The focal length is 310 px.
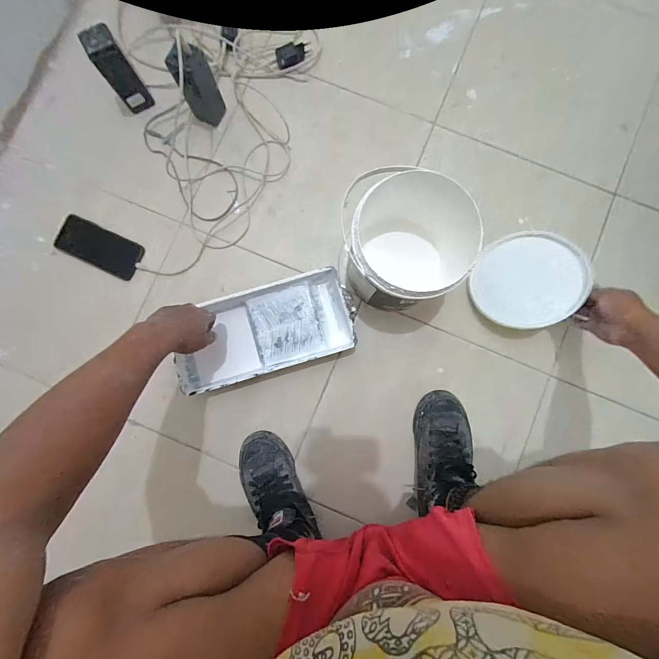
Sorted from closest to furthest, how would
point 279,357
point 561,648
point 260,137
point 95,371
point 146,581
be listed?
point 561,648 → point 146,581 → point 95,371 → point 279,357 → point 260,137

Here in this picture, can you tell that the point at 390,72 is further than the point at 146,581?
Yes

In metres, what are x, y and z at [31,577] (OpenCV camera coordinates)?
(-0.192, 0.160, 0.198)

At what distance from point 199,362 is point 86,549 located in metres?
0.332

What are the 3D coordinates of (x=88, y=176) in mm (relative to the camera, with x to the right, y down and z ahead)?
(-512, -325, 652)

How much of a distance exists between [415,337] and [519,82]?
2.033 ft

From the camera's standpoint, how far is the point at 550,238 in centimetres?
56.0

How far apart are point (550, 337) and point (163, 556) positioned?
2.302 ft

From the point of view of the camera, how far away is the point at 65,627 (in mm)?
180

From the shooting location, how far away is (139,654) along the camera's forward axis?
0.190m

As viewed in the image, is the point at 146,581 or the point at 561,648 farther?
the point at 146,581

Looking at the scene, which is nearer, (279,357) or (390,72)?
(279,357)

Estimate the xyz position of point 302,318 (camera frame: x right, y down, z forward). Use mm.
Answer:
(-51, -20, 577)

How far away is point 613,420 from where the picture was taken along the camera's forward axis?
1.969 feet

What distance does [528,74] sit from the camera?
679mm

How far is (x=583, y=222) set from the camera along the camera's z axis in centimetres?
63.2

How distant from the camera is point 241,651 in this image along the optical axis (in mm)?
230

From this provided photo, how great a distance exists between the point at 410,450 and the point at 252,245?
20.36 inches

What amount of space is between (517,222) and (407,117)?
0.316m

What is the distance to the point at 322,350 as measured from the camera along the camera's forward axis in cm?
56.3

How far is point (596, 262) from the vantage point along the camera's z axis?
635mm

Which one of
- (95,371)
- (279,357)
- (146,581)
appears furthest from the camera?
(279,357)

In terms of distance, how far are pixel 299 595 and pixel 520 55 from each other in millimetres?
1039
